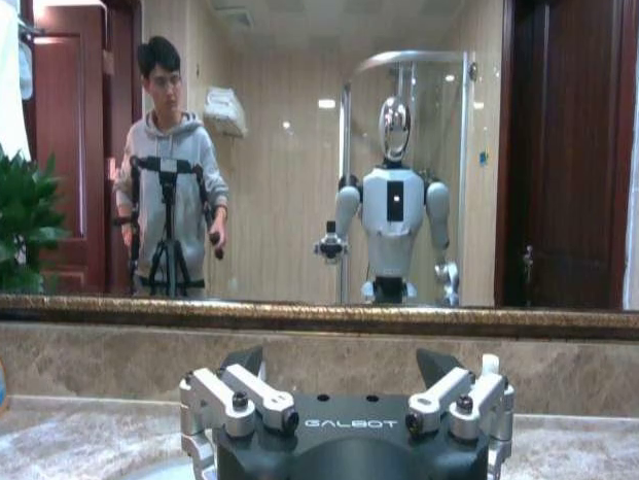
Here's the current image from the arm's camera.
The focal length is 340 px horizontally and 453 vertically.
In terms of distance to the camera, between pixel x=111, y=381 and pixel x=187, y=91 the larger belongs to pixel x=187, y=91.
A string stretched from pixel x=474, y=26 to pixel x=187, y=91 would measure 1.96 m.
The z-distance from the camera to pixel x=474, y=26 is 2.35 m.
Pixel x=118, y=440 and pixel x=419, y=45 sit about 3.03 m from each other.
